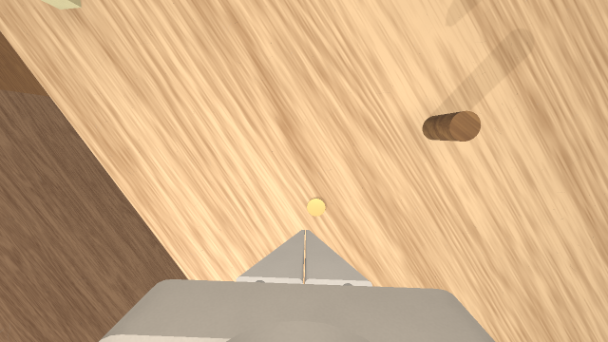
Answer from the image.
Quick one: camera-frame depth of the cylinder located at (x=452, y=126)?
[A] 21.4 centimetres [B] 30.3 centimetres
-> A
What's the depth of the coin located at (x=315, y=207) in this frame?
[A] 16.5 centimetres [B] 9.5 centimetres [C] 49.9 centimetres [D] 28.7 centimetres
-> D
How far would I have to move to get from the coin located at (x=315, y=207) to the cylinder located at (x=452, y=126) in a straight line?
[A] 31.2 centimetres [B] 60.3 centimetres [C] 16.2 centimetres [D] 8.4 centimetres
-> C
